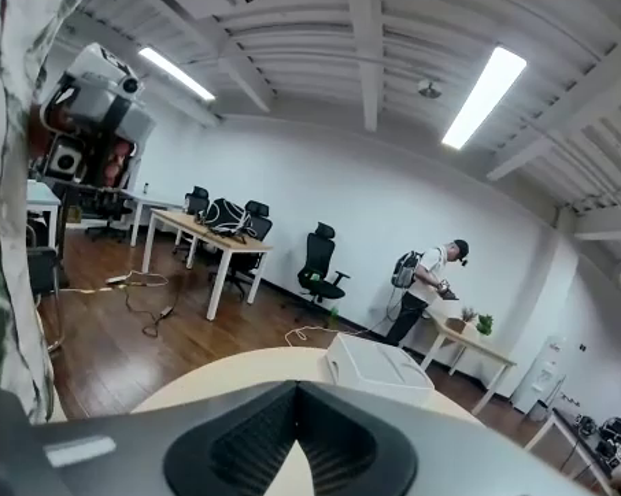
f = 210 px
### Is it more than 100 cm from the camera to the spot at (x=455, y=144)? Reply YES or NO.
YES

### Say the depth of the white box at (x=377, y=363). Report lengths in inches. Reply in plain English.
The depth of the white box at (x=377, y=363) is 18 in.

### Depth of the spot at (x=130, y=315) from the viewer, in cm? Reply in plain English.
The spot at (x=130, y=315) sits 124 cm from the camera.

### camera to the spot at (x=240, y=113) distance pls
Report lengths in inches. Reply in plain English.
In this image, the depth of the spot at (x=240, y=113) is roughly 127 in.

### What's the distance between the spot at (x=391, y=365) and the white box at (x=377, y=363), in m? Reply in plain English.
The 3D distance between the spot at (x=391, y=365) and the white box at (x=377, y=363) comes to 0.05 m.

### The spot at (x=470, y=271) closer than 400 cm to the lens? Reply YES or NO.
YES

